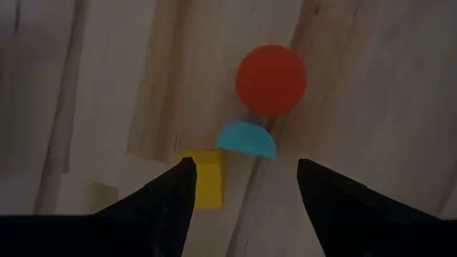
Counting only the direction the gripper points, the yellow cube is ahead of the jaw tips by 2.5 cm.
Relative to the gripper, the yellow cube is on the left.
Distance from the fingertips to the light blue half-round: 3.0 cm.
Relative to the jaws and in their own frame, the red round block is 0.7 cm right, 4.2 cm up and 0.3 cm forward.
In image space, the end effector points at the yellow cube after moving down.
